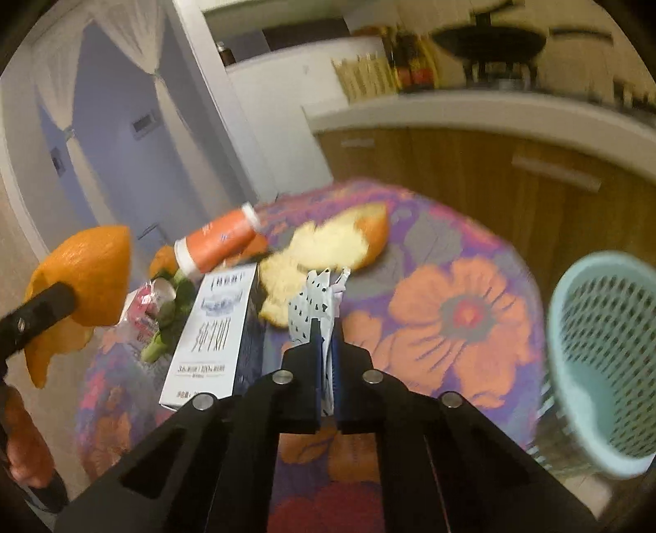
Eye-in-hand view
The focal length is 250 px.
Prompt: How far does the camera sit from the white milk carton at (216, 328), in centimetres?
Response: 16.5

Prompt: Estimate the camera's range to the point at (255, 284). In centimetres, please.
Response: 20.4

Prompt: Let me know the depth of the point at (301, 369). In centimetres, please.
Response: 8.6

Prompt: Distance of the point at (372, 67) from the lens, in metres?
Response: 0.630

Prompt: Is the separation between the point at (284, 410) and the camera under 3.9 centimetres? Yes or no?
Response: no

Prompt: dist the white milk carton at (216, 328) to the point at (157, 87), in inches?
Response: 42.2

